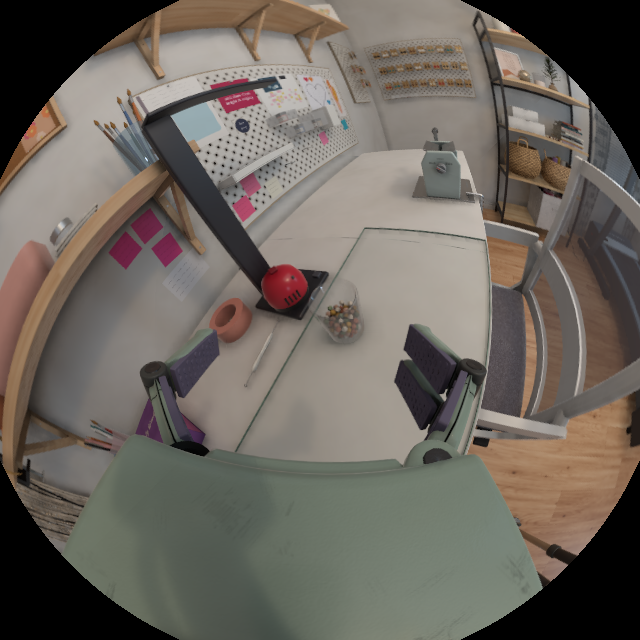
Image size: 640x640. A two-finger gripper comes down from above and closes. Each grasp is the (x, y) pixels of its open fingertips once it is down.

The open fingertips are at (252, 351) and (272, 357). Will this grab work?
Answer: Yes

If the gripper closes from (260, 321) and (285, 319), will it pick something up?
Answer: No

